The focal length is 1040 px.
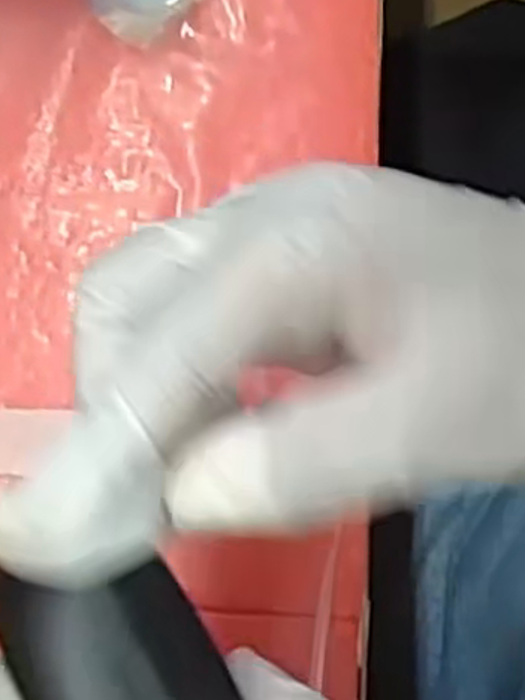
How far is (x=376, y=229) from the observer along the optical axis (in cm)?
18.3

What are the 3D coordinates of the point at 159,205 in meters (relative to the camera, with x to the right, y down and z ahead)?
(-0.032, -0.045, 0.320)

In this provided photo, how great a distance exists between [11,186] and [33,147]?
0.015 metres

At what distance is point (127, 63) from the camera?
33.8cm

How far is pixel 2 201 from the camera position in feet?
1.041

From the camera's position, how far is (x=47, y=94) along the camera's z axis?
33.0 centimetres

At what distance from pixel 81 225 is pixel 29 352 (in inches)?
1.74

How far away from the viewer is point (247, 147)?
0.326 meters

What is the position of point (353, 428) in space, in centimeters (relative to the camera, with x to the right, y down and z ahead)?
(1.5, 1.3, 17.4)

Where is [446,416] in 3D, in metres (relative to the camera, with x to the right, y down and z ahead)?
(0.031, 0.011, 0.177)

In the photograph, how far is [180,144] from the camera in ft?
1.069

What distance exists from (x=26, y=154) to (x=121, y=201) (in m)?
0.034

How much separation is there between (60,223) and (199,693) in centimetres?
17.9

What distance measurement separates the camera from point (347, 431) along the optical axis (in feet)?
0.571

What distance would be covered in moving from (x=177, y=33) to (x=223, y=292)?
0.184m

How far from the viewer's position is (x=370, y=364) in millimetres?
186

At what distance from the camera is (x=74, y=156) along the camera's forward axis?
0.323 m
